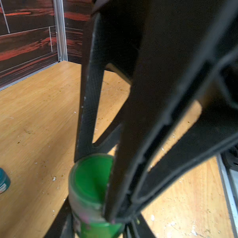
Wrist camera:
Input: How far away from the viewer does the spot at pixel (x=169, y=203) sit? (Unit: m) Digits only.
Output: 0.263
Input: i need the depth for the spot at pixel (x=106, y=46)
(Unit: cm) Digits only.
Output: 7.2
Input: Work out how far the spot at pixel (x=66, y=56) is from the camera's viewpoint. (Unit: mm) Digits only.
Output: 721
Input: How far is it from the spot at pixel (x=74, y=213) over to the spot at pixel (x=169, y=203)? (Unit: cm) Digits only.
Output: 24.9
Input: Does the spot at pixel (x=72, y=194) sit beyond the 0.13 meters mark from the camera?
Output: no
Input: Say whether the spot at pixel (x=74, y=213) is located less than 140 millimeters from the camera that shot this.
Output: yes
